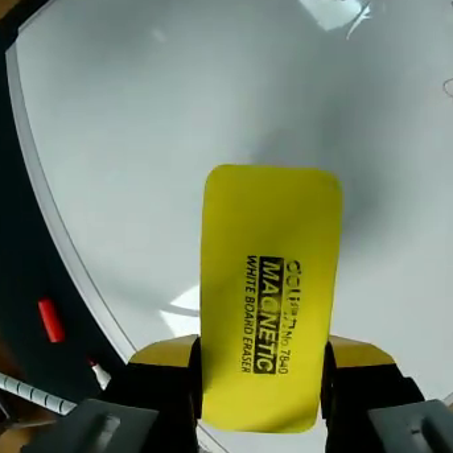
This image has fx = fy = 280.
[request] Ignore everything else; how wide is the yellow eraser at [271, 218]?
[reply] It measures about 0.043 metres.
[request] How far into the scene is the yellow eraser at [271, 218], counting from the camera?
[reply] Depth: 0.089 metres.
